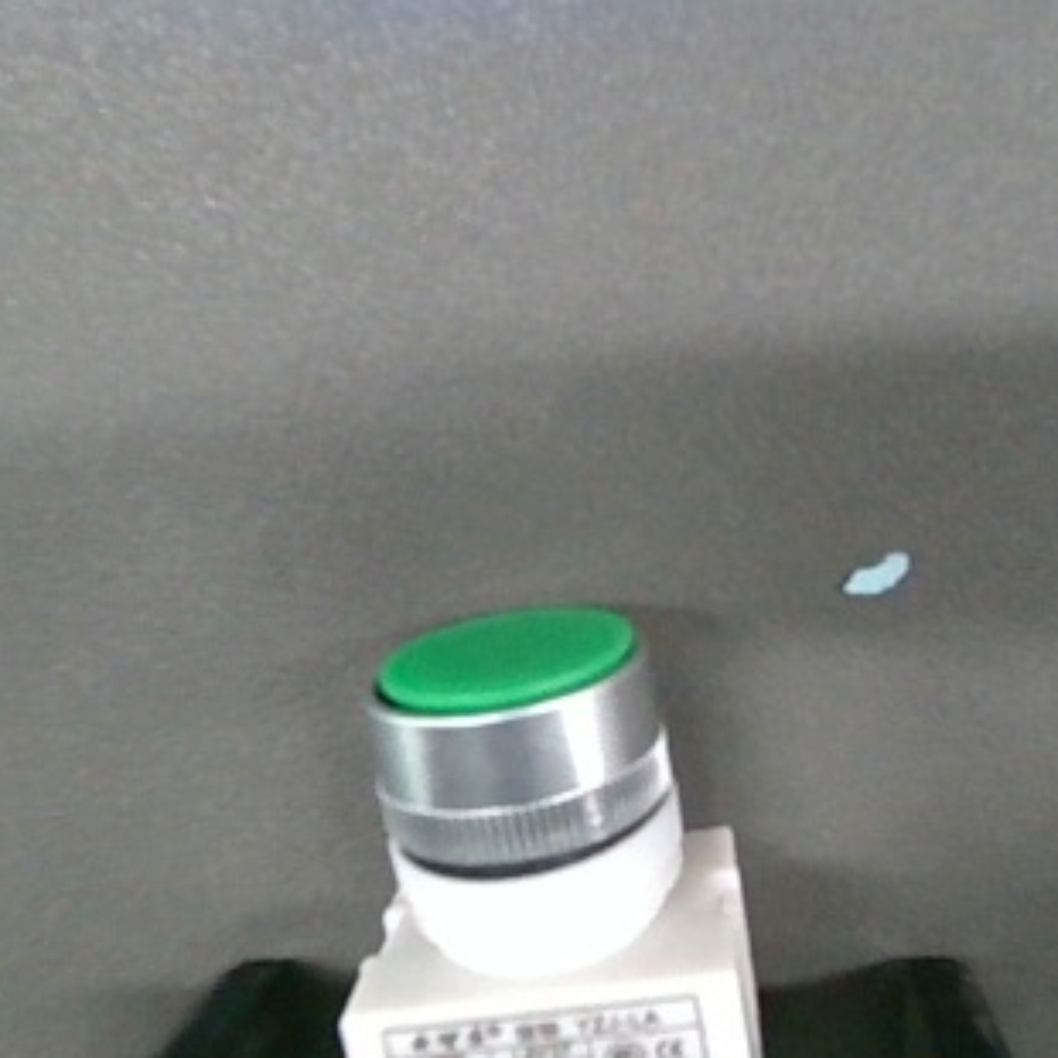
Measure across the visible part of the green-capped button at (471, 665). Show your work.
Real size: about 2.4 cm
Edges: (381, 680), (638, 640)
Apparent size = sqrt((638 - 381)^2 + (680 - 640)^2) = 260 px
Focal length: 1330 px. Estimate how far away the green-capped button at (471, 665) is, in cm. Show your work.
Distance = focal length * real size / apparent size = 1330 * 2.4 / 260 = 12.3 cm
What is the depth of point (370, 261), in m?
0.127
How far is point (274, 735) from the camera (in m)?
0.140
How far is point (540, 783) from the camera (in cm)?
11.7
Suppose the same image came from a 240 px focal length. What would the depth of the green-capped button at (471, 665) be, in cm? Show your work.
Distance = focal length * real size / apparent size = 240 * 2.4 / 260 = 2.2 cm
